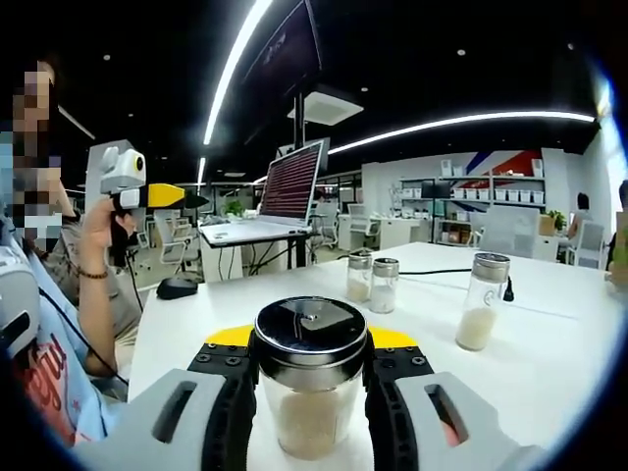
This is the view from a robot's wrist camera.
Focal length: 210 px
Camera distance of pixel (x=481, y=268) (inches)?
7.1 in
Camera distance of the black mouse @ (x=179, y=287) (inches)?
14.1 in
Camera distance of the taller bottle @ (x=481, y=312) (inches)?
7.0 in
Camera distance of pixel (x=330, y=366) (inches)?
2.8 in
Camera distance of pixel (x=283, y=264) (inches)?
70.5 in
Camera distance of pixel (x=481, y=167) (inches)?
134.8 in
